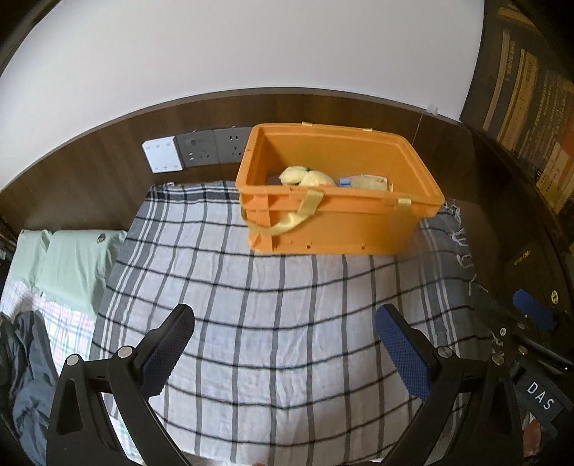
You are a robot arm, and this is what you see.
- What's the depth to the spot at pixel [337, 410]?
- 224 mm
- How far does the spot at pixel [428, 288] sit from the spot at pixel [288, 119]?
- 398 mm
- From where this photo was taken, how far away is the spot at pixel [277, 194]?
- 258 mm
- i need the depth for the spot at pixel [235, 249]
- 374 mm
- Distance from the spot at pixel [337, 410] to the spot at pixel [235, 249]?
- 302 mm
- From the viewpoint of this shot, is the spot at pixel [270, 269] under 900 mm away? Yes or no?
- yes
